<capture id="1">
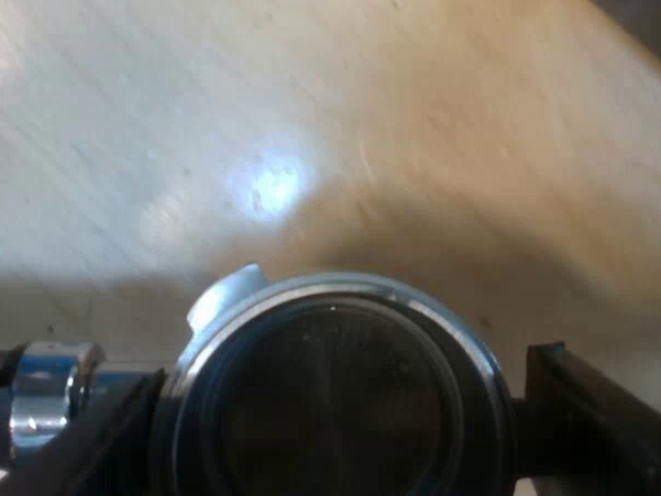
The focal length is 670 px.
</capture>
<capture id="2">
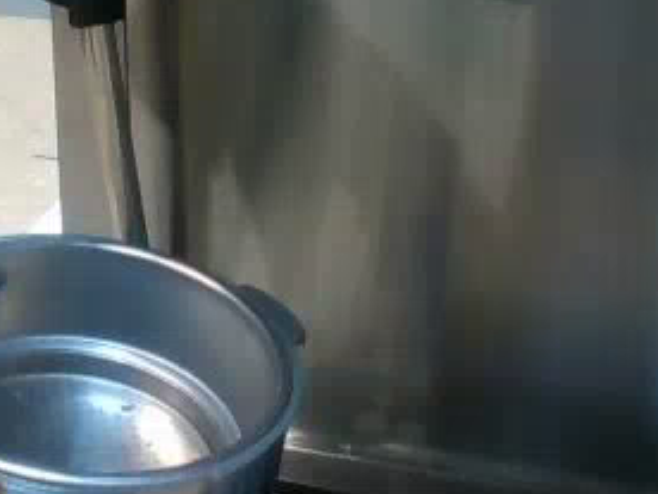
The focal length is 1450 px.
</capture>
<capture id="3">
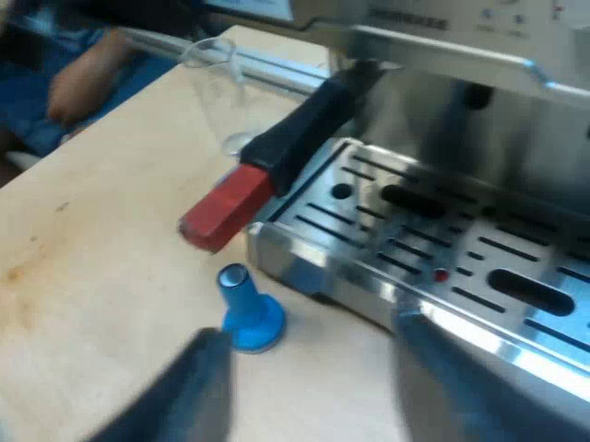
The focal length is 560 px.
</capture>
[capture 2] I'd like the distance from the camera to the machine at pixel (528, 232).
Looks like 12.0 in.
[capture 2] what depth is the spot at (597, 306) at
Estimated at 12.1 in.
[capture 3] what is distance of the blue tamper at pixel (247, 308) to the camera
It's roughly 16.4 in from the lens.
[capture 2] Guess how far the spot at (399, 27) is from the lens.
About 11.4 in.
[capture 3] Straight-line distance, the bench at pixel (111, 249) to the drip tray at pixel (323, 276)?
Around 9.6 in.
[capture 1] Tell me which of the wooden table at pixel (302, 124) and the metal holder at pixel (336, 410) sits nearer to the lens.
Pretty sure it's the metal holder.
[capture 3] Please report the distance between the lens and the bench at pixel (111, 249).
21.8 in, roughly.
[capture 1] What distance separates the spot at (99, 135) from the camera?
Roughly 6.8 in.
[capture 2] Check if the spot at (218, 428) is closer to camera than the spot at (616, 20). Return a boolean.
true
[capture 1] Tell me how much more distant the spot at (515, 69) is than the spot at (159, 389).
2.3 in, approximately.
